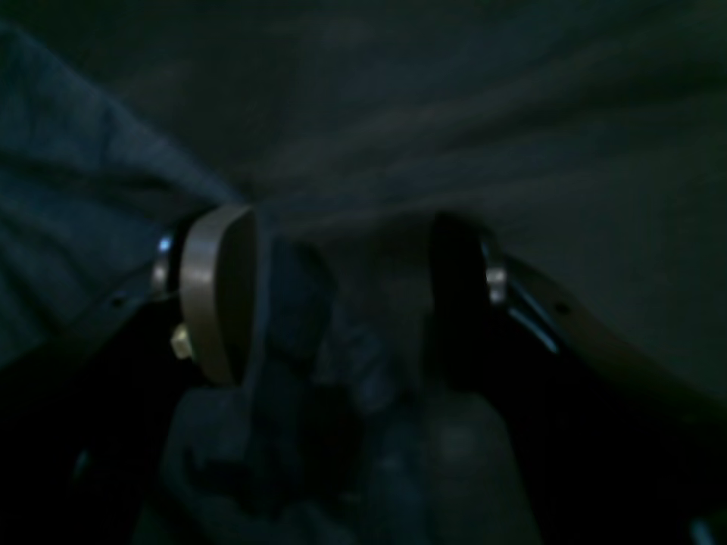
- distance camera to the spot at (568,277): 14.9 cm.
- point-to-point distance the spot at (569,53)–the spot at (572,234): 6.4 cm.
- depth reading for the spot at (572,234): 15.0 cm.
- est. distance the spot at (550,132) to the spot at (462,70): 3.8 cm.
